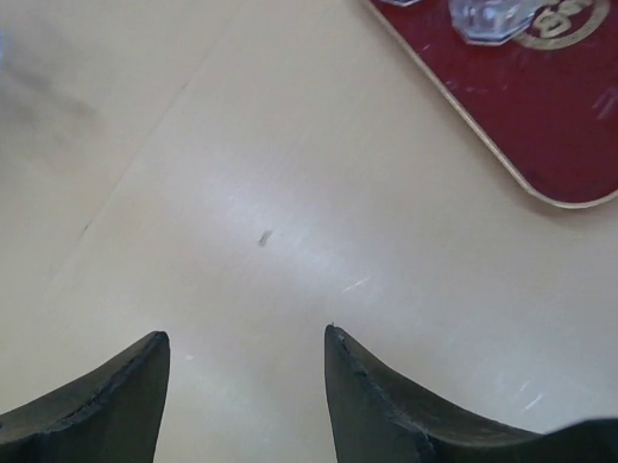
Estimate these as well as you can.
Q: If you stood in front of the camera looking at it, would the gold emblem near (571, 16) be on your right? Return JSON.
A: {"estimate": "no"}
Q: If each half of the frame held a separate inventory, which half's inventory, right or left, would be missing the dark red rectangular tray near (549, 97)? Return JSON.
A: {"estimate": "left"}
